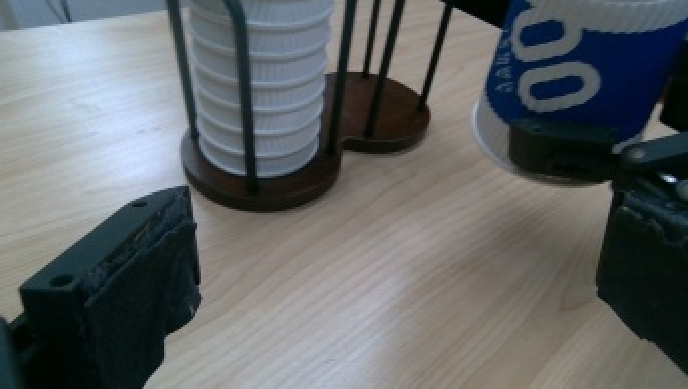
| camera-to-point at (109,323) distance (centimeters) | 6 |
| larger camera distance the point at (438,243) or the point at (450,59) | point at (450,59) |
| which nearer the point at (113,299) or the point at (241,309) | point at (113,299) |
